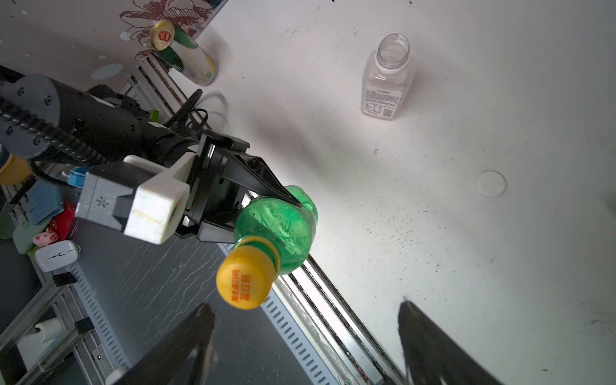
forward reach from the jaw tips to the bottle at (274, 230)	7 centimetres
left or right from the gripper to the bottle at (274, 230)	Left
tool-frame move to the yellow cap	Left 3 centimetres; up 0 centimetres; forward 2 centimetres
